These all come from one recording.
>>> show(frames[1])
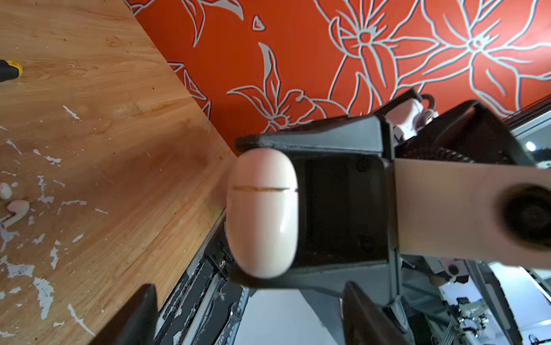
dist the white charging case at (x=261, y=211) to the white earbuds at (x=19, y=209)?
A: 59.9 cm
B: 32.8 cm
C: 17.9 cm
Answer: B
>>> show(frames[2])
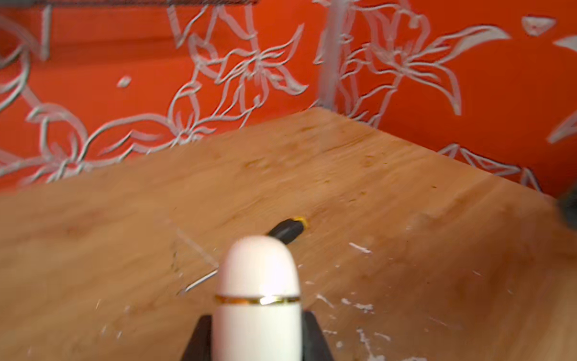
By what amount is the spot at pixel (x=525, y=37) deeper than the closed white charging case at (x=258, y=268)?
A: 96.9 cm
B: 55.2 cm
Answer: B
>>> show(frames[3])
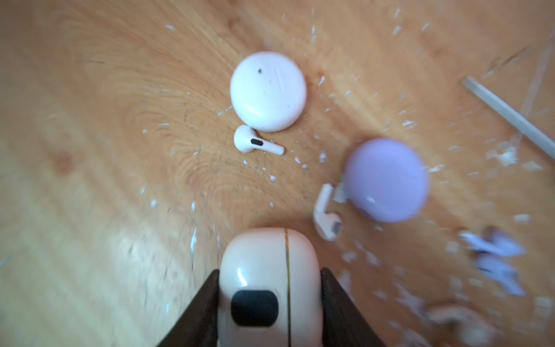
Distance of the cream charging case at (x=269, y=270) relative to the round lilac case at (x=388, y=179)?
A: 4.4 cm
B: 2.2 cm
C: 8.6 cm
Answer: C
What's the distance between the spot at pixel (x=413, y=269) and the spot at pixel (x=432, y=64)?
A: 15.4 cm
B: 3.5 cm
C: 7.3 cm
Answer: A
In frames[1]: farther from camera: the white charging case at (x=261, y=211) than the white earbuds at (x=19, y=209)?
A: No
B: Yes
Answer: A
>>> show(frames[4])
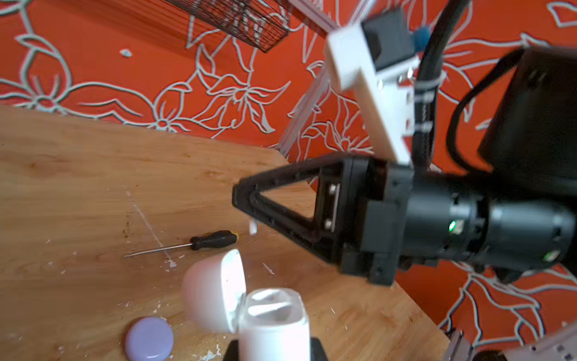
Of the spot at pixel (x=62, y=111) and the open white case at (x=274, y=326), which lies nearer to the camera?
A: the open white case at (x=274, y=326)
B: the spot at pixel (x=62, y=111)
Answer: A
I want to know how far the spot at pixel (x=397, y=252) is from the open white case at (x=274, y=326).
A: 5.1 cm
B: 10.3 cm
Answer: B
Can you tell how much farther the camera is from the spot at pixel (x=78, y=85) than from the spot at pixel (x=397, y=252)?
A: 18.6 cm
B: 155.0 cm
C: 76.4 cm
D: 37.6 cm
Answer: D
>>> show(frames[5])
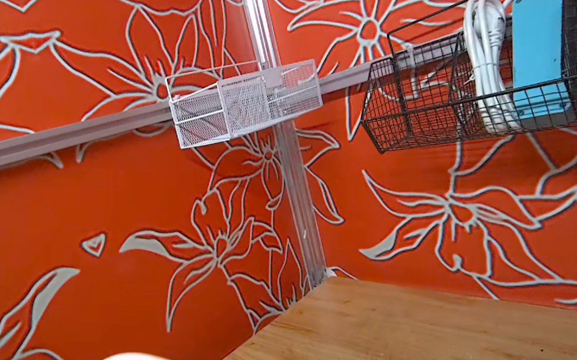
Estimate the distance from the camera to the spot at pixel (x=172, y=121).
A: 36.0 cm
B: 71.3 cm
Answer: B
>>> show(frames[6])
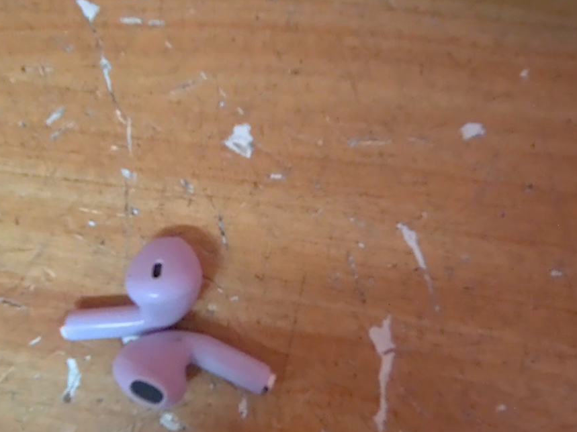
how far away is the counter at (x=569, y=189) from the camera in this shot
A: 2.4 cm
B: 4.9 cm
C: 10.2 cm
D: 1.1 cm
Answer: C
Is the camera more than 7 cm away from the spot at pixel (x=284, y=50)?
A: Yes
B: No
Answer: A
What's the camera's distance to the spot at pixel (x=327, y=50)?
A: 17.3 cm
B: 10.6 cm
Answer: B
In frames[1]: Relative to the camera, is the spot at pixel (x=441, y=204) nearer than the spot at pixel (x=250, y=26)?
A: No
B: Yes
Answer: B
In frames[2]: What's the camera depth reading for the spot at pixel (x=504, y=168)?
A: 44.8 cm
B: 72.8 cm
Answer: B
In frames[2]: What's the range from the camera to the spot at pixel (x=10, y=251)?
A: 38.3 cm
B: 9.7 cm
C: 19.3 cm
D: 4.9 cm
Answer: A
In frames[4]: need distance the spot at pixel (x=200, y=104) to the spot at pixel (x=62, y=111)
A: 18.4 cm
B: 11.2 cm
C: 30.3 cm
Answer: C
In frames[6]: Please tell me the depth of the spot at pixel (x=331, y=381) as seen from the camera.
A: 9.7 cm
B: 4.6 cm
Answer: A
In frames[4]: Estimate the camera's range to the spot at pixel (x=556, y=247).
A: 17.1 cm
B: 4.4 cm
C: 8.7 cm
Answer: A
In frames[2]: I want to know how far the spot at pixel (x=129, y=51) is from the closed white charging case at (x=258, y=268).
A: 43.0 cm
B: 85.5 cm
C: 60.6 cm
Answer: C
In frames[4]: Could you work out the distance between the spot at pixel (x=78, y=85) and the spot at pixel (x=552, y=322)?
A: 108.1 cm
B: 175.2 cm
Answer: A
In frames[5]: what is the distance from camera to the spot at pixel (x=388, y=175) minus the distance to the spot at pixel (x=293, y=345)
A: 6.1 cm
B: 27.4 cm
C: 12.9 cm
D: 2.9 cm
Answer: C
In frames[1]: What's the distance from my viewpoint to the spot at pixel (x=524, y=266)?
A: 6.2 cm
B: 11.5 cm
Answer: B
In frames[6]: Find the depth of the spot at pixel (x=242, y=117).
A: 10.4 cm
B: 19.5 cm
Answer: A
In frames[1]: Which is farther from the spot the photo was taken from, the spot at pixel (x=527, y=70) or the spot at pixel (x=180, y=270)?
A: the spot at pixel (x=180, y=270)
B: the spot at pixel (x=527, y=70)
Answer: B
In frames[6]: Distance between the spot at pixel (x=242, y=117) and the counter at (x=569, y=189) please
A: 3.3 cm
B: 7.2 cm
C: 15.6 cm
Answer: B
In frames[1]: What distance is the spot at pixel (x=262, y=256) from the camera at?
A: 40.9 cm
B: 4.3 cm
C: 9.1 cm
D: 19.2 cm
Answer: C
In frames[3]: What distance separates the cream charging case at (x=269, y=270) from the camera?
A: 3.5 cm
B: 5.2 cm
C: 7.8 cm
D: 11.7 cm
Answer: C
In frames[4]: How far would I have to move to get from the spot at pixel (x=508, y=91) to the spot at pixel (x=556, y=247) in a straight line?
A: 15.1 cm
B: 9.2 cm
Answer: B
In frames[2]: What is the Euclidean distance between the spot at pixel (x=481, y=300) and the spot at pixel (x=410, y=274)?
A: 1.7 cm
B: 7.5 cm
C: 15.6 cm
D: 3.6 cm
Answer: B
